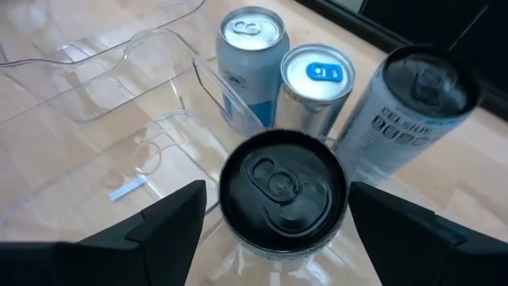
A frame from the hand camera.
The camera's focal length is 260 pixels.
**Lateral avoidance of the dark-topped can @ (421, 98): which direction should the gripper move?
(a) right
(b) left**
(b) left

**To get the black-topped can @ (282, 183) onto the blue can @ (252, 40), is the required image direction down or up?
(a) down
(b) up**
(b) up

**When the dark-topped can @ (421, 98) is moved to the black-topped can @ (282, 183), does it go right or left in the photo?
(a) right
(b) left**
(b) left

**Would you say the blue can @ (252, 40) is farther from the viewer than the black-topped can @ (282, 183), or closer to the viewer?
(a) farther
(b) closer**
(a) farther

**In the camera image, which side of the hand is the blue can @ (252, 40) on: right or left?
(a) right
(b) left**
(b) left

**Relative to where the blue can @ (252, 40) is, is the dark-topped can @ (421, 98) farther from the lens or closer to it?
(a) farther
(b) closer**
(b) closer

**For moving the dark-topped can @ (421, 98) to the blue can @ (252, 40), state the direction in the image: up or down.
(a) down
(b) up**
(b) up

